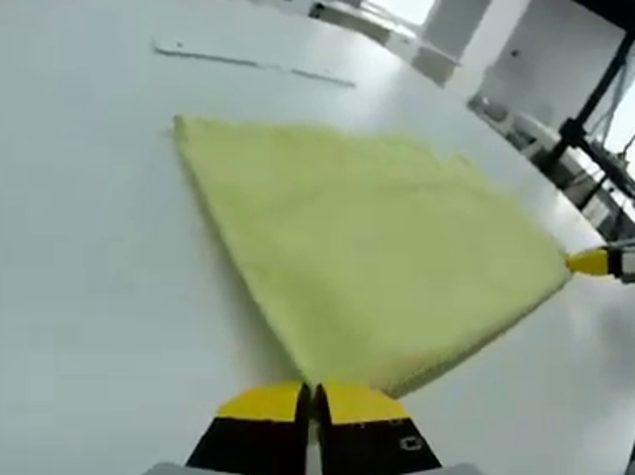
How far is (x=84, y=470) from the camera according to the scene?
0.256 feet

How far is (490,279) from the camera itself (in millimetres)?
242

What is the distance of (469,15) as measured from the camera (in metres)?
3.41

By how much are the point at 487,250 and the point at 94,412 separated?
0.28 meters

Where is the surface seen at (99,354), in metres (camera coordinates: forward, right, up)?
(0.110, -0.082, -0.044)

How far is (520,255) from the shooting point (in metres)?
0.29

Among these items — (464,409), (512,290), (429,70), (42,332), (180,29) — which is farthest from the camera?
(429,70)

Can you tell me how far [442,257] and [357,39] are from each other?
3.063 feet

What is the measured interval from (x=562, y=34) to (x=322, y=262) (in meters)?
5.47

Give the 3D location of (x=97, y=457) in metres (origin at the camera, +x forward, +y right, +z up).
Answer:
(0.084, -0.072, -0.074)

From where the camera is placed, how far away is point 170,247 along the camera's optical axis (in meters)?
0.16

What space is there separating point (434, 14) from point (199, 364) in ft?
16.37

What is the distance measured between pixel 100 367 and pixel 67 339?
0.060 ft

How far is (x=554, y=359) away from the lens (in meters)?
0.21

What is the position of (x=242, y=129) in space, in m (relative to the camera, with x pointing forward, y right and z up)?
(0.262, -0.058, 0.084)

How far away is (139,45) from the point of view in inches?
13.09

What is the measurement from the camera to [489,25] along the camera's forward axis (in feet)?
11.11

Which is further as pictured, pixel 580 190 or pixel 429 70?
pixel 429 70

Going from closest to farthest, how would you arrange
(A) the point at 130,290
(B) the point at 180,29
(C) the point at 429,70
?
(A) the point at 130,290
(B) the point at 180,29
(C) the point at 429,70

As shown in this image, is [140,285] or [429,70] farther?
[429,70]

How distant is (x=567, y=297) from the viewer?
0.965 feet

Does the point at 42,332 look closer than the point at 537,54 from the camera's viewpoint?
Yes

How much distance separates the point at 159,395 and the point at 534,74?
5.40 metres
